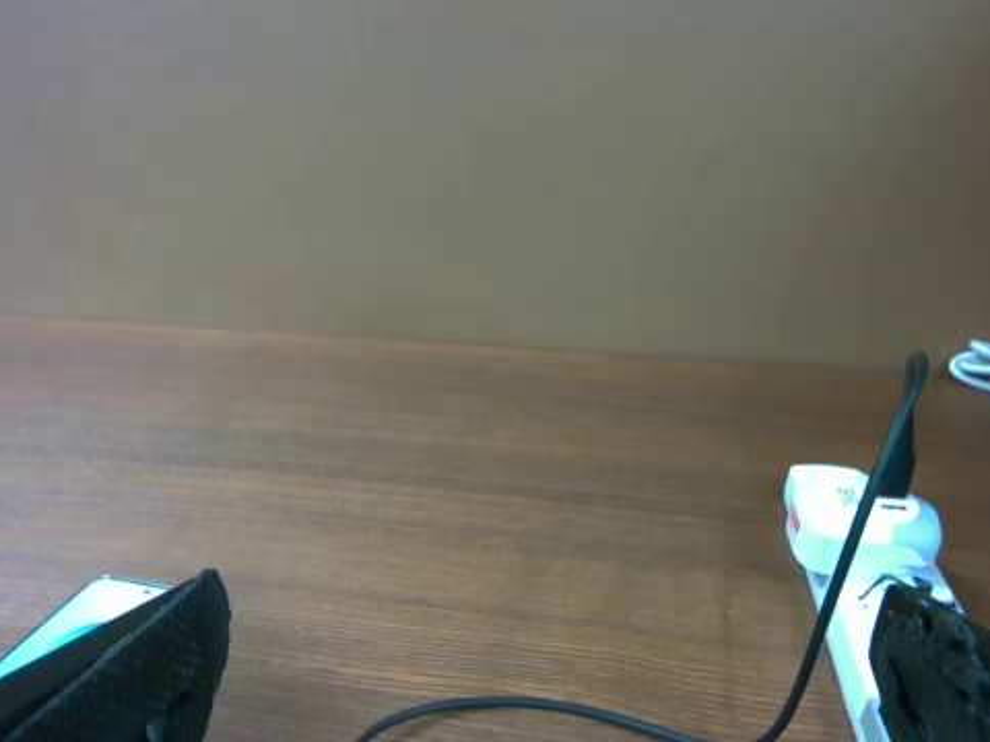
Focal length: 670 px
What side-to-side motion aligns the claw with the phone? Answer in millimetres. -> left: 223
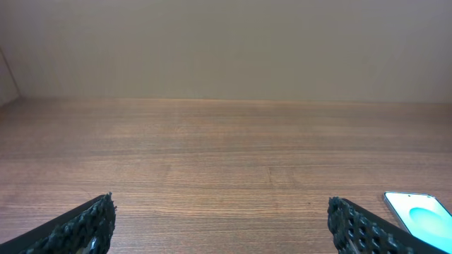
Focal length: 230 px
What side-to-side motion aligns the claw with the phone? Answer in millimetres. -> right: 256
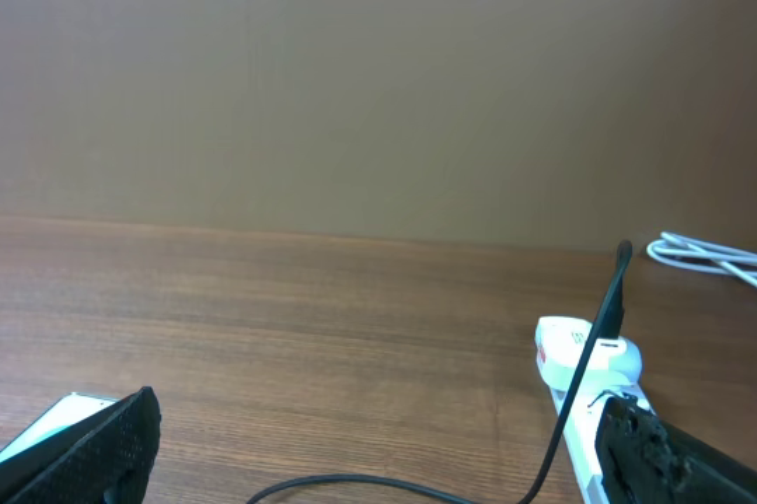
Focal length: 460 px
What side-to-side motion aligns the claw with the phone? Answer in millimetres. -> left: 231
